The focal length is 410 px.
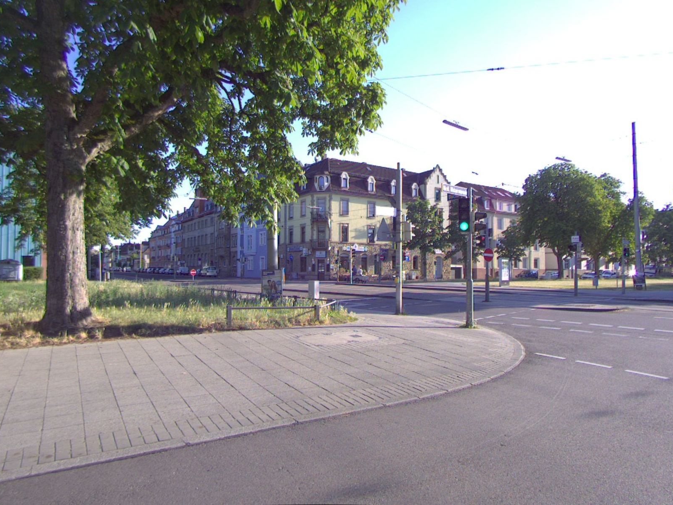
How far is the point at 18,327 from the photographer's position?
21.5ft

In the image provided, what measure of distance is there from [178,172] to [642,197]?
225 ft

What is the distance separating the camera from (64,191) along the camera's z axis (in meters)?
6.95

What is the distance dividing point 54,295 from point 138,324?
143cm

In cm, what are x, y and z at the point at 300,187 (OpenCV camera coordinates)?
(-501, -874, 5776)

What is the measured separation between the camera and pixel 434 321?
10539 mm

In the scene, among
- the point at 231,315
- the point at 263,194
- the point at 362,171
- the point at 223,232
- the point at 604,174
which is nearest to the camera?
the point at 231,315

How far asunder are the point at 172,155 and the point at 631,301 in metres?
18.0

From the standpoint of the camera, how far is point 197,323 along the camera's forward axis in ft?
26.1

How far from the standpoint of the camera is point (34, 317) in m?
7.10

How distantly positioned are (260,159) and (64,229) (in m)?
4.46

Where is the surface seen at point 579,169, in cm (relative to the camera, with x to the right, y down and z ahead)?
(3239, -1063, 5660)

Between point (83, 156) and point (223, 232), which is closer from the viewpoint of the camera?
point (83, 156)

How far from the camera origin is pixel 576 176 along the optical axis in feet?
186

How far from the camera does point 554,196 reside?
61.4 m

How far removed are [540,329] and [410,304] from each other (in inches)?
249

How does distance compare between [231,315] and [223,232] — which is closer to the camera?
[231,315]

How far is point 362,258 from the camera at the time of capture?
192 ft

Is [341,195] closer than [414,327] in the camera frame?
No

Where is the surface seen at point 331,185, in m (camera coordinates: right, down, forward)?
(-0.73, -8.53, 55.21)

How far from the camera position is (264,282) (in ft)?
43.3

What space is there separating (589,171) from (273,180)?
60299 mm

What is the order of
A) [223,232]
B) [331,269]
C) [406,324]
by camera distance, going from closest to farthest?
[406,324], [331,269], [223,232]
